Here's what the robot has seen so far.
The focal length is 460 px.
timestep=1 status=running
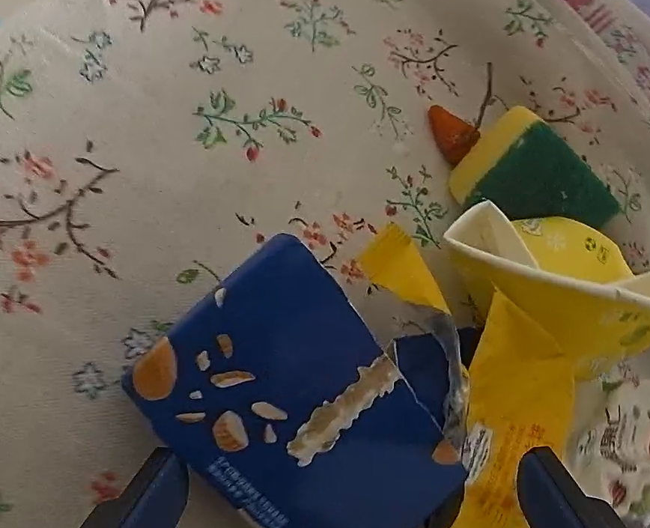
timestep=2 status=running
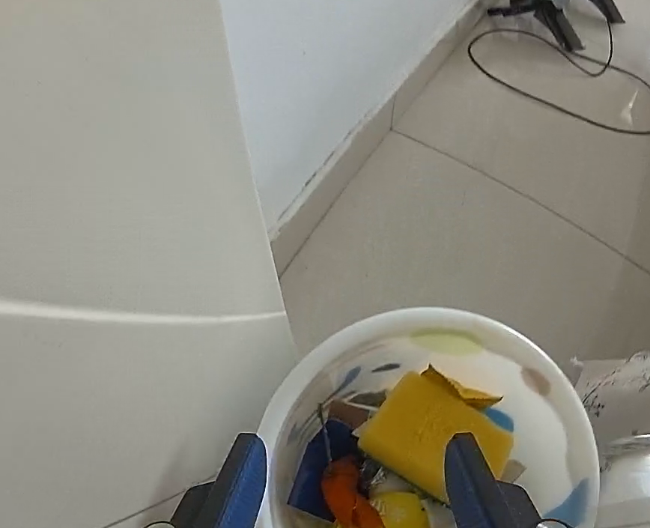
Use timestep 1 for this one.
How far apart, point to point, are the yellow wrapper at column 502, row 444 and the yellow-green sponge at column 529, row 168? about 12.3 cm
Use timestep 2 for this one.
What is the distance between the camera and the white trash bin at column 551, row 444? about 22.3 cm
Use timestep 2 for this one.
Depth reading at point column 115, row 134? about 10.3 cm
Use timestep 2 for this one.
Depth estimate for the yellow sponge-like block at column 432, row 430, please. about 25.3 cm
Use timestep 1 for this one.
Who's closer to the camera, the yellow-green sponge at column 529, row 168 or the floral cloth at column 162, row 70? the floral cloth
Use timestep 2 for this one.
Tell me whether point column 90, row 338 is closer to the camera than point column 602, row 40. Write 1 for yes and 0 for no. 1
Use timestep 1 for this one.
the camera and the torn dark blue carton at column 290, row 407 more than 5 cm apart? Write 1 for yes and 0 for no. 1
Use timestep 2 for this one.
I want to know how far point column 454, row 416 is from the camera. about 25.8 cm
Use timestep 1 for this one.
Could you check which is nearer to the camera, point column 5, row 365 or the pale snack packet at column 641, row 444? point column 5, row 365
